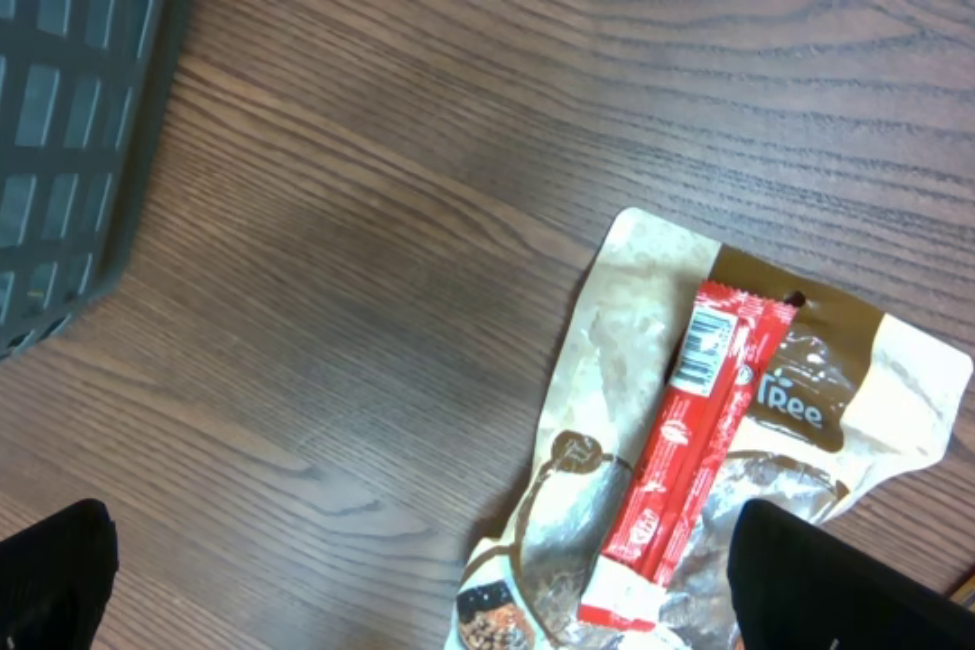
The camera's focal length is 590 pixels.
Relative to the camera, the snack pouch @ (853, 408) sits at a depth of 23.1 cm.
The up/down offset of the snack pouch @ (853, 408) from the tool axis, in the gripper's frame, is 5.9 cm down.
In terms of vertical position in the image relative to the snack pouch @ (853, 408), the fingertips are further down.
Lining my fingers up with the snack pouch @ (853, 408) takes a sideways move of 17.6 cm right.
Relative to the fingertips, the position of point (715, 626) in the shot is lower.
